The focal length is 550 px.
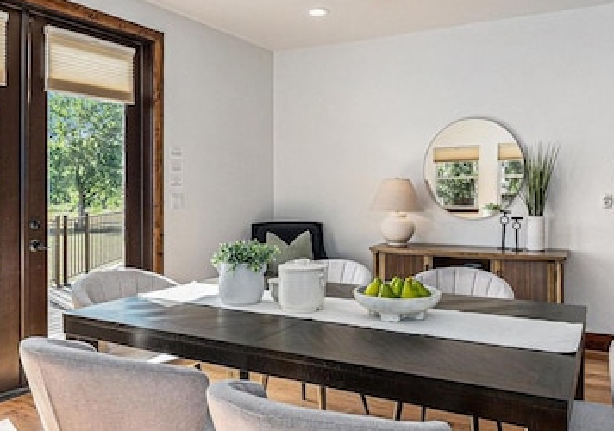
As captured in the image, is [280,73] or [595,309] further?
[280,73]

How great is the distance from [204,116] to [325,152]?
116cm

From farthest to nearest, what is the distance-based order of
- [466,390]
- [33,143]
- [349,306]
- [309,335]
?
[33,143] > [349,306] > [309,335] > [466,390]

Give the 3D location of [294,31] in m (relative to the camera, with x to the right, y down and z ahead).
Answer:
(-0.10, -1.50, 4.45)

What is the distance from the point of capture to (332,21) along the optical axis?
13.7 feet

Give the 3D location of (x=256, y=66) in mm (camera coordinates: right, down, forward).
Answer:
(-441, -1321, 4867)

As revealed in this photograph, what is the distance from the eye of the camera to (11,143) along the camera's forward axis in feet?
10.2

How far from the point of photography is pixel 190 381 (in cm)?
143

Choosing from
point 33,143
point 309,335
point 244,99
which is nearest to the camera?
point 309,335

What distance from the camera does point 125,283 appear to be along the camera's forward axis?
8.64 ft

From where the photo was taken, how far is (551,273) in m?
3.61

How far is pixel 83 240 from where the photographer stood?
350 cm

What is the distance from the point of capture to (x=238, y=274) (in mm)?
2164

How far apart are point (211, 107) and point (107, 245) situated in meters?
1.36

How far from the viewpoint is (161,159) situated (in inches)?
152

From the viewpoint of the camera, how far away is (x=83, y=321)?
6.49ft

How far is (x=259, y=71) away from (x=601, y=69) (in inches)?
109

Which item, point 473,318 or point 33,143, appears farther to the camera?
point 33,143

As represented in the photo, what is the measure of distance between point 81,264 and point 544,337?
2807mm

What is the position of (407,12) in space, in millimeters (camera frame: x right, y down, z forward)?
(736, -1472, 3920)

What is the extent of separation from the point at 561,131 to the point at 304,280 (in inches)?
110

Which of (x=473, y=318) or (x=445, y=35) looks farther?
(x=445, y=35)

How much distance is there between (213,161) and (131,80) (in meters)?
0.89
